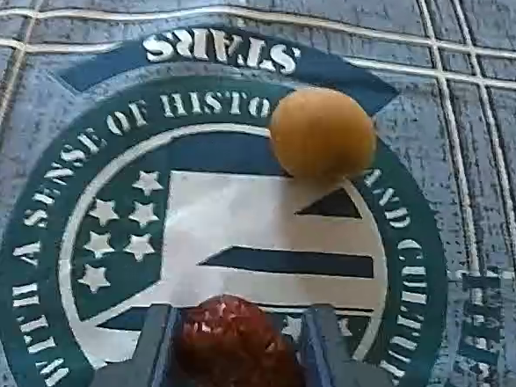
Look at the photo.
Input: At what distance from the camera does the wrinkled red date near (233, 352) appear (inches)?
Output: I'd say 4.2 inches.
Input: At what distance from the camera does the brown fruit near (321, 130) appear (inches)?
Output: I'd say 5.3 inches.
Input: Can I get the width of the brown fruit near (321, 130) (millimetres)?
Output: About 28 millimetres, judging by the image.
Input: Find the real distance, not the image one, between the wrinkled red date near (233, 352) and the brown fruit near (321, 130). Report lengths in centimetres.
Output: I get 6.0 centimetres.
